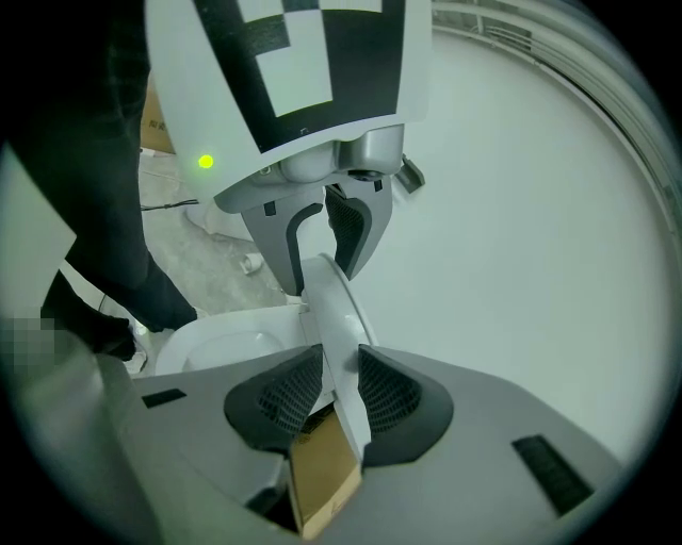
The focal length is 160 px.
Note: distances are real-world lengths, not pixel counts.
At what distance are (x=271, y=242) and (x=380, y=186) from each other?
0.10m

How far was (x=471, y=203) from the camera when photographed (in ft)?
1.95

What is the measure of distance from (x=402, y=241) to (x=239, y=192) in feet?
2.60

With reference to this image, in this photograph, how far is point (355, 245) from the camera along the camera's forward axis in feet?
0.47

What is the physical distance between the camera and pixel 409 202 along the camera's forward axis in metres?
0.76

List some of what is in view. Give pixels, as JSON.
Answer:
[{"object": "lid", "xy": [338, 319]}]

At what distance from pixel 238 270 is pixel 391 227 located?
3.179ft

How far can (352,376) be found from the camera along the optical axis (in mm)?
94

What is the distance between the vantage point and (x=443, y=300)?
25.99 inches

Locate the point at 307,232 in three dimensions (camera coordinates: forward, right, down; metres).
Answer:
(1.160, -0.242, -0.268)

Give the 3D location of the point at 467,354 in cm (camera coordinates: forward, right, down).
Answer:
(57.8, 58.3, 39.7)

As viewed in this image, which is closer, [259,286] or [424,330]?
[424,330]

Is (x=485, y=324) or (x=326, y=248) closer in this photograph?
(x=485, y=324)

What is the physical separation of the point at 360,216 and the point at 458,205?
77.3 centimetres

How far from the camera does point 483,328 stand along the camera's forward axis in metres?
0.55

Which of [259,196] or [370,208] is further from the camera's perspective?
[370,208]

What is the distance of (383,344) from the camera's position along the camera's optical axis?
80.6cm

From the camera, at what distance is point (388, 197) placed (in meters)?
0.12
